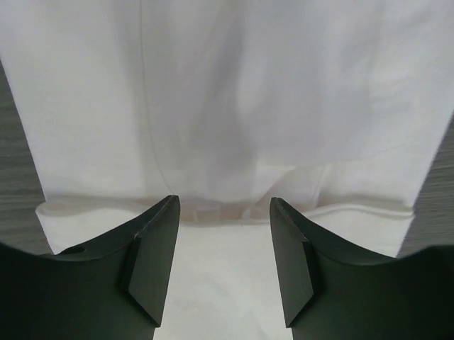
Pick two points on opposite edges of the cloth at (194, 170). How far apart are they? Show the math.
Real size ≈ 26.6 cm
Endpoints: (37, 170), (427, 170)
Size in the image = 427 - 37 = 390 px
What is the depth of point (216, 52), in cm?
15.7
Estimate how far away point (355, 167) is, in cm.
18.8
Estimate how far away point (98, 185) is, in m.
0.191
